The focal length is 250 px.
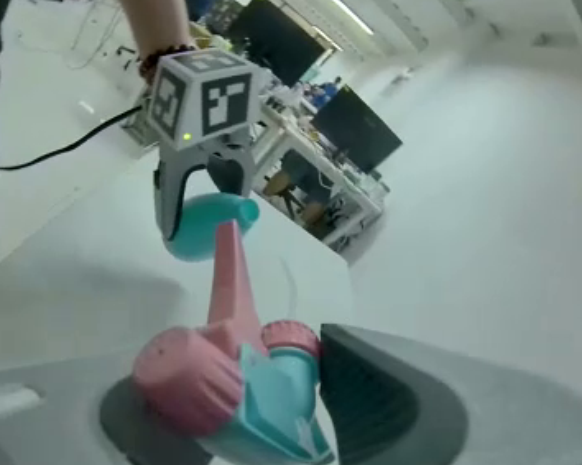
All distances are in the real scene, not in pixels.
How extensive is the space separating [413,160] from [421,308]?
4.144 feet

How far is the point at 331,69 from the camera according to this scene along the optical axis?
4177mm

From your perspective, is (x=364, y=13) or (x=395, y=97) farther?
(x=364, y=13)

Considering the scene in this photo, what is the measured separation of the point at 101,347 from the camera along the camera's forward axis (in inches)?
8.55

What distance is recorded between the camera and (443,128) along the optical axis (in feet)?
5.788

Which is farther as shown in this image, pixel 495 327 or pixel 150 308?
pixel 495 327

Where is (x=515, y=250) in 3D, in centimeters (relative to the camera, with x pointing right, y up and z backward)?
(100.9, -11.0, -90.8)

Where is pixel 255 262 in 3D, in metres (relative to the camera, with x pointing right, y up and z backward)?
(-0.069, -0.058, -0.484)

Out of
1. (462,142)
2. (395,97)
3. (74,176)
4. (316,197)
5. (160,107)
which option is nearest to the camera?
(160,107)

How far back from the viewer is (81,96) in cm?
142.9

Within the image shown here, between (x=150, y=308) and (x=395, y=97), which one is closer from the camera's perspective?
(x=150, y=308)

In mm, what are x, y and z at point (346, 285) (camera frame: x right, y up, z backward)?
(149, -145, -670)

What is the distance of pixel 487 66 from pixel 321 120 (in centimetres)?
172.3

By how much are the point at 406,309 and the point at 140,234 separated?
52.27 inches

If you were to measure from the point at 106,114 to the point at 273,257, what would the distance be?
6.542 feet

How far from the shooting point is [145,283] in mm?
298

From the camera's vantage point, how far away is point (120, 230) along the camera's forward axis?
310 mm

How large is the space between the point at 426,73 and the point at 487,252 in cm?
209.7

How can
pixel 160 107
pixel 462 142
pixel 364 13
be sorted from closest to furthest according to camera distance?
pixel 160 107 < pixel 462 142 < pixel 364 13

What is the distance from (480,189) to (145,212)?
159.8cm

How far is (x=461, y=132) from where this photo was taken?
61.80 inches

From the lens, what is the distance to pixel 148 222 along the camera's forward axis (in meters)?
0.352

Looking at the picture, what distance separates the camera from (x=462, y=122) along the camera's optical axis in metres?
1.600
